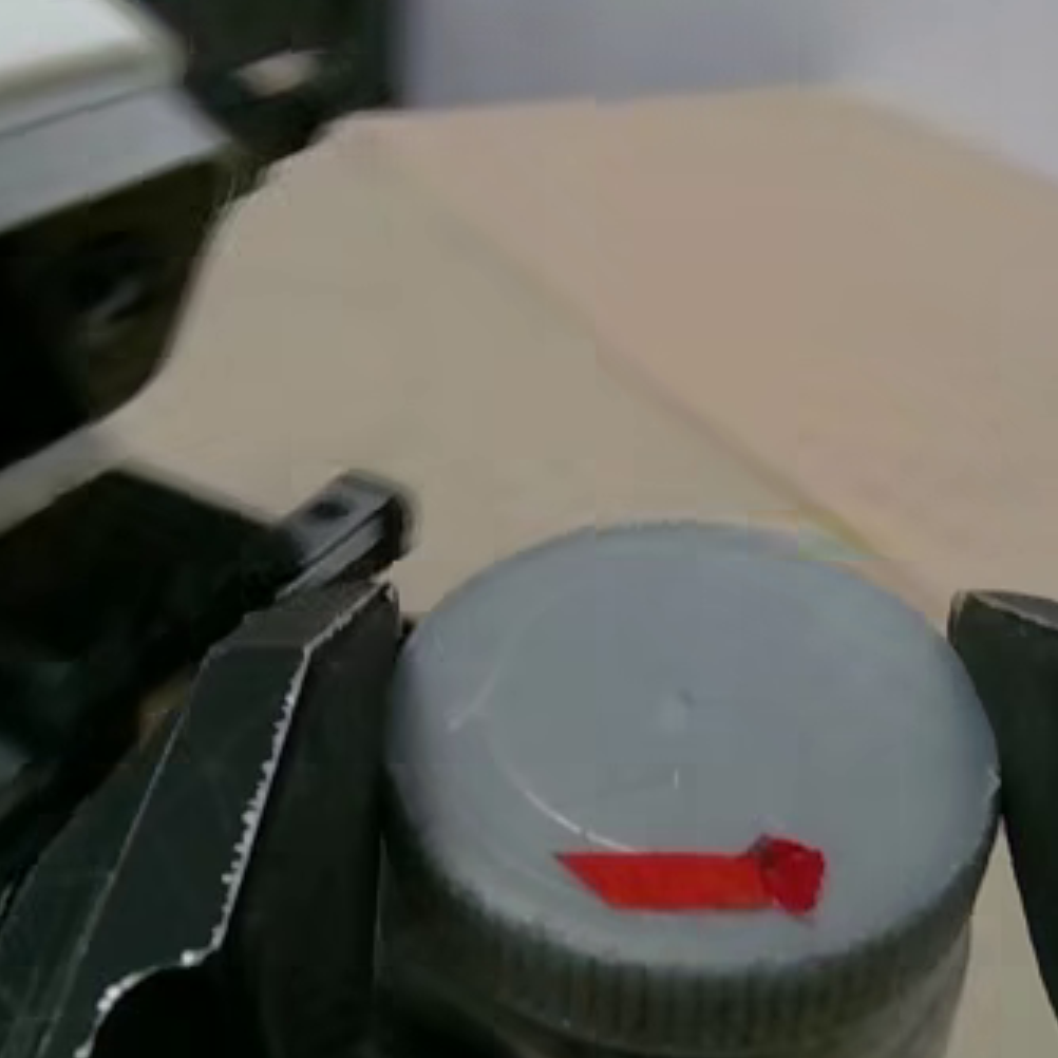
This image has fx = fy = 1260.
The breadth of the round grey lid is about four centimetres.
Along the camera's viewing axis, the round grey lid is nine centimetres out.
